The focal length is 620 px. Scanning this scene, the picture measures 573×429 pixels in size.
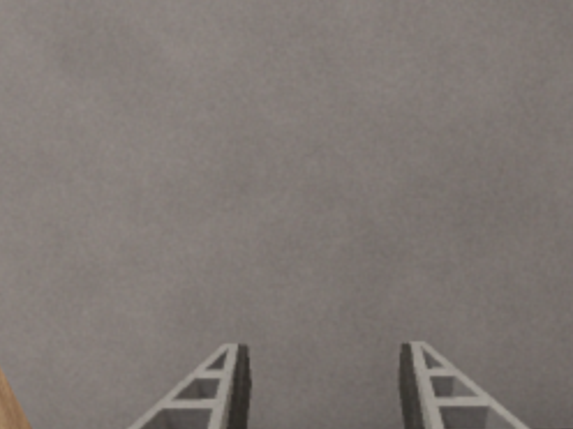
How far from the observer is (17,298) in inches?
9.19

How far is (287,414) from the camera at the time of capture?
23.8cm

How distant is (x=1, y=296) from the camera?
0.767 feet

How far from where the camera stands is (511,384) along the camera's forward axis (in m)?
0.229

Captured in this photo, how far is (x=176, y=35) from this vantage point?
0.207 meters

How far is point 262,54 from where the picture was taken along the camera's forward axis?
20.6cm
